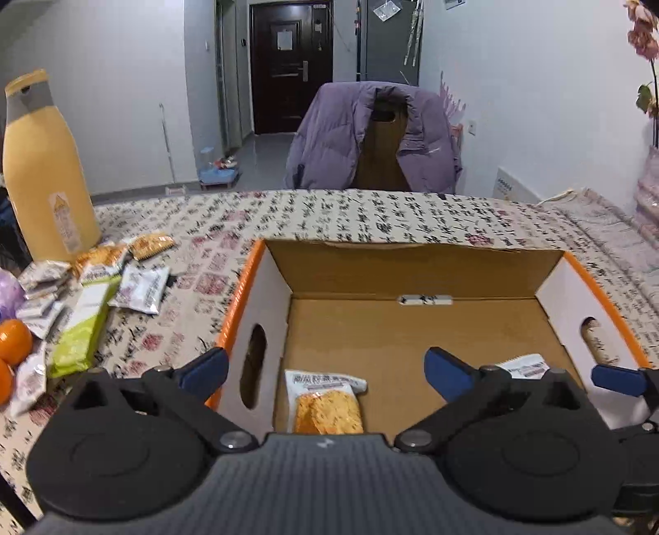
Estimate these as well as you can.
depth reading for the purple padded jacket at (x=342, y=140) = 96.9 cm
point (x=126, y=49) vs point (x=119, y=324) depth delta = 135.5 cm
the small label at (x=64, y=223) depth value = 32.7 cm
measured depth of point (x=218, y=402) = 14.9 cm
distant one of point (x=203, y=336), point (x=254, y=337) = Point (x=203, y=336)
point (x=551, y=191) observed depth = 94.5 cm
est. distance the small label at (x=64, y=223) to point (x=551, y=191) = 143.5 cm
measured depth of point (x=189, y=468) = 4.6 cm
